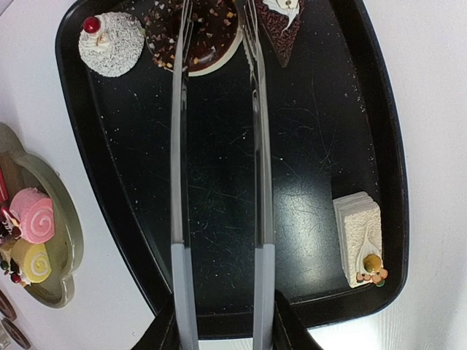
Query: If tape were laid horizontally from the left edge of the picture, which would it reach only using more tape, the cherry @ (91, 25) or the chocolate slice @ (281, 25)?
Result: the chocolate slice
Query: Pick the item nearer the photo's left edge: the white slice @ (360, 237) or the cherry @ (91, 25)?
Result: the cherry
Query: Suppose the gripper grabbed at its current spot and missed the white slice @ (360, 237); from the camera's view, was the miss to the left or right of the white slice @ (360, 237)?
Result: left
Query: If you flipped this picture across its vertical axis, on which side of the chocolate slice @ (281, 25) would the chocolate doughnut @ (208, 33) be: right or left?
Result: right
